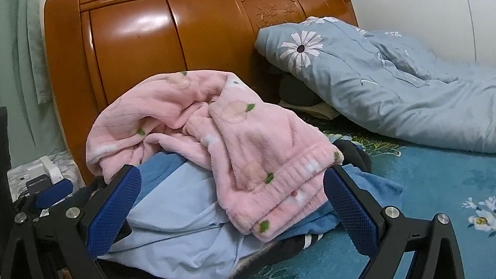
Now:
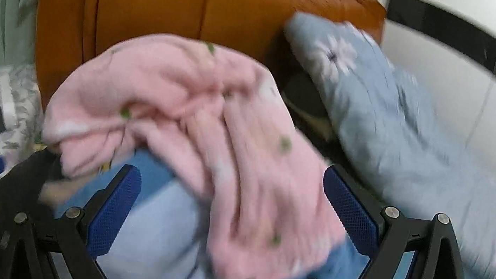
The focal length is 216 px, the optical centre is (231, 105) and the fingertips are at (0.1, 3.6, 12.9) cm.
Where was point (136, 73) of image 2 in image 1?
[137, 100]
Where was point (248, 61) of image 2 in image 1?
[214, 72]
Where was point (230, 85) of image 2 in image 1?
[208, 93]
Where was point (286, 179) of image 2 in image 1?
[254, 125]
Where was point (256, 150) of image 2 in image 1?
[229, 118]
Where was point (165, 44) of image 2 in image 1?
[152, 80]
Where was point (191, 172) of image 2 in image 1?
[194, 153]
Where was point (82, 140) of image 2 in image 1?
[114, 155]
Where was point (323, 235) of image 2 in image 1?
[308, 162]
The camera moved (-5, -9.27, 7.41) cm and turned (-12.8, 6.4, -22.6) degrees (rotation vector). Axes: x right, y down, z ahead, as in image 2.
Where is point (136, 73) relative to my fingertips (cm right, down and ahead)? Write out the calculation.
Match in image 1: (137, 100)
Lens distortion: small
Without the rotation = (137, 100) rotated by (12.8, -6.4, 22.6) degrees = (122, 5)
Disparity in y = 5 - 73 = -68 px
Pixels from centre = 5 - 105 = -100 px
Depth = (focal length * move down - pixels from centre * move ahead) / disparity = (216 * (-9.27) - (-100) * 7.41) / (-68) = (-2002.32 - (-741)) / (-68) = -1261.32 / (-68) = 18.5 cm
Right of the camera ~ -8.8 cm
Down from the camera ~ -3.0 cm
Offset = (right, down, depth) - fingertips = (-8.8, -3.0, 18.5) - (0.1, 3.6, 12.9) = (-8.9, -6.6, 5.6) cm
Between the fingers? no
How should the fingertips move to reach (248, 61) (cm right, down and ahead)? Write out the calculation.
Match in image 1: (214, 72)
Lens distortion: small
Without the rotation = (214, 72) rotated by (12.8, -6.4, 22.6) degrees = (213, 11)
Disparity in y = 11 - 61 = -50 px
Pixels from centre = 11 - 105 = -94 px
Depth = (focal length * move down - pixels from centre * move ahead) / disparity = (216 * (-9.27) - (-94) * 7.41) / (-50) = (-2002.32 - (-696.54)) / (-50) = -1305.78 / (-50) = 26.1 cm
Right of the camera = (x - centre x) * depth / focal length = (248 - 231) * 26.1 / 216 = 2.1 cm
Down from the camera = (y - centre y) * depth / focal length = (61 - 105) * 26.1 / 216 = -5.3 cm
Offset = (right, down, depth) - fingertips = (2.1, -5.3, 26.1) - (0.1, 3.6, 12.9) = (2.0, -8.9, 13.2) cm
Between the fingers? no
